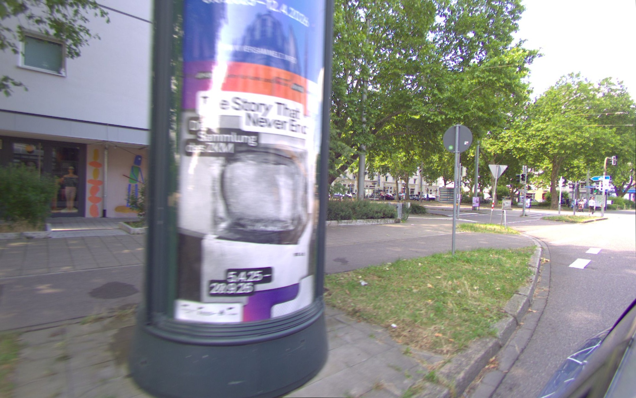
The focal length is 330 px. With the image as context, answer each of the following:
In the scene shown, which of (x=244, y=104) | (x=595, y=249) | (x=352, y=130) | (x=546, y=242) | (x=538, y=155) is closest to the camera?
(x=244, y=104)

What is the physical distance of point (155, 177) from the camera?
89.7 inches

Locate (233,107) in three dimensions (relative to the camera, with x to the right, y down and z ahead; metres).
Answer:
(-0.54, -0.57, 2.21)

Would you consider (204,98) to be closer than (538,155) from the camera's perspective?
Yes

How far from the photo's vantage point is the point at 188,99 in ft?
7.36

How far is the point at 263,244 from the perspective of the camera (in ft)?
24.5

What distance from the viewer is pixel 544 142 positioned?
43.4 m

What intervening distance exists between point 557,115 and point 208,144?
50.7 m

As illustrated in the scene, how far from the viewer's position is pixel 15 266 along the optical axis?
4768mm

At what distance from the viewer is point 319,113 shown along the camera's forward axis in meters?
2.66

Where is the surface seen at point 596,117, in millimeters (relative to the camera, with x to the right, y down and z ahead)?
(34751, -9172, 40364)

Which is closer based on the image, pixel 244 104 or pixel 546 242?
pixel 244 104

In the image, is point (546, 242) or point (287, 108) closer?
point (287, 108)

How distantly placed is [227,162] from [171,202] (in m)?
0.47

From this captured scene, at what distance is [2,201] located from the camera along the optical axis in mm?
6675

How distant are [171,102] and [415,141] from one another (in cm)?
3096

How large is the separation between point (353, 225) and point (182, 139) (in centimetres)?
1052

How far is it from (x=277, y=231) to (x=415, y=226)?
6391mm

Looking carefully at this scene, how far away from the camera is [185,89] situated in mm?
2252

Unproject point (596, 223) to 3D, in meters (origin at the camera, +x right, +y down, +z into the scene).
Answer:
(16.94, 1.62, 19.72)

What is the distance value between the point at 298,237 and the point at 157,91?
6.68 meters

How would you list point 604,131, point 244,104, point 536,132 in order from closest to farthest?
point 244,104 → point 604,131 → point 536,132

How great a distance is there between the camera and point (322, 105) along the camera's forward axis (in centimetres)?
272
